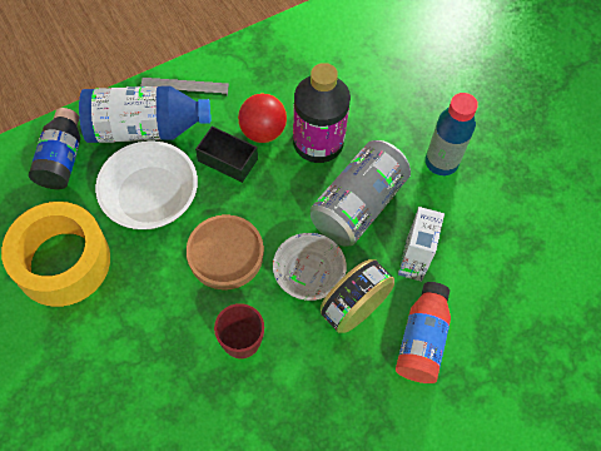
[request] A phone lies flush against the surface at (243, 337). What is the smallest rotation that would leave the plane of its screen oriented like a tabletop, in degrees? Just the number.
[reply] 0
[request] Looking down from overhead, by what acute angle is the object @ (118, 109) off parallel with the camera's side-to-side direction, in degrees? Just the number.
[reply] 3
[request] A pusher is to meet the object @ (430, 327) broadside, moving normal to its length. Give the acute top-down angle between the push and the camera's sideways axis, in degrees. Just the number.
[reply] 14
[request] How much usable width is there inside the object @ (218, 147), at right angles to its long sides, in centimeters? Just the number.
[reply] 3.6
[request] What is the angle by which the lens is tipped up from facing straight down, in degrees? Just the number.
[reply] 27
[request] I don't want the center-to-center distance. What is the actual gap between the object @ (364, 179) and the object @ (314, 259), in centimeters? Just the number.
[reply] 0.9
